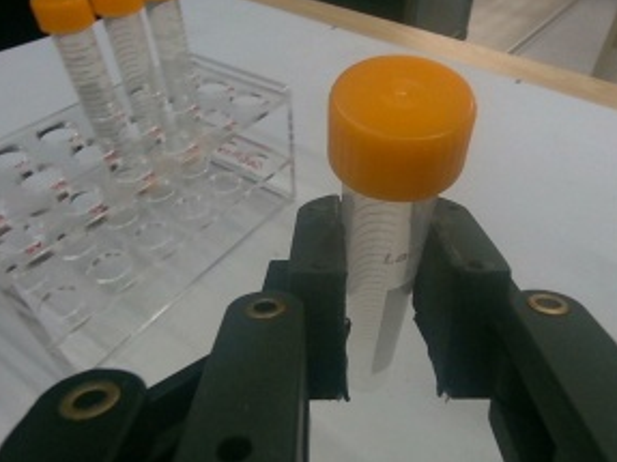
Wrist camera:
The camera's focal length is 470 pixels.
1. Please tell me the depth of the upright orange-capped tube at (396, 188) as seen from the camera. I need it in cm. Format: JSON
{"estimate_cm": 6.7}
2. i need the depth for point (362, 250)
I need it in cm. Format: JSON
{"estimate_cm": 8.3}
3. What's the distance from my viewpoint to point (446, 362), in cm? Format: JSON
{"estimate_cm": 7.8}
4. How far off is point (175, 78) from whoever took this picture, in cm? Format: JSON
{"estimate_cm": 25.4}
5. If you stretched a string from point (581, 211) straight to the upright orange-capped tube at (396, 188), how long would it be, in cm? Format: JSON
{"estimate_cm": 25.9}
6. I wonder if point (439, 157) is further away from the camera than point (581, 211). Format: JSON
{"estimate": false}
